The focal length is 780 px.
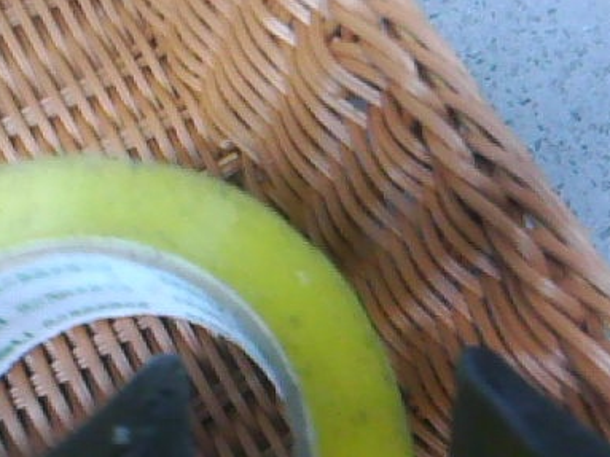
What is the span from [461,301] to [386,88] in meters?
0.043

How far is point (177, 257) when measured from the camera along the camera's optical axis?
0.426 feet

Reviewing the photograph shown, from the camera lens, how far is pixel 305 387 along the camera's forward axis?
12.3 cm

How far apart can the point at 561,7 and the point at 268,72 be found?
9.7 centimetres

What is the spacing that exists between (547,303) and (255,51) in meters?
0.083

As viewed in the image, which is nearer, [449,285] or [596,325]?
[596,325]

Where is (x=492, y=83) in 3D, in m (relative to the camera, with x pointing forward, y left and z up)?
(0.211, -0.051, 0.039)

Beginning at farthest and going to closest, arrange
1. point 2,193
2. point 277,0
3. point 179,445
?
point 277,0, point 2,193, point 179,445

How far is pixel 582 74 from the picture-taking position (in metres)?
0.212

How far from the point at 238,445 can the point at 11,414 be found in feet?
0.163

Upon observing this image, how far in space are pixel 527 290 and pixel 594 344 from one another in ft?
0.045

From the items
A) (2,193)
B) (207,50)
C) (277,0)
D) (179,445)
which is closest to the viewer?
(179,445)

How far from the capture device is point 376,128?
15.2cm

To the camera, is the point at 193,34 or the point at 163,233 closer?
the point at 163,233

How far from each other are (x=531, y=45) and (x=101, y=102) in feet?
0.380

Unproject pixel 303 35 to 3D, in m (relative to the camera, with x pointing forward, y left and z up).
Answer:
(0.160, 0.000, 0.039)

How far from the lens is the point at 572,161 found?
204mm

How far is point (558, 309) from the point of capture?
0.131m

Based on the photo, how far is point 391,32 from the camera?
141mm

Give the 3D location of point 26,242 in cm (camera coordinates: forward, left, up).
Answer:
(13.2, 4.6, -0.2)

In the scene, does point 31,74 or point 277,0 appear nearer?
point 277,0

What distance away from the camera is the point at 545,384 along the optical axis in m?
0.136

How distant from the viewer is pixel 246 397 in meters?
0.175
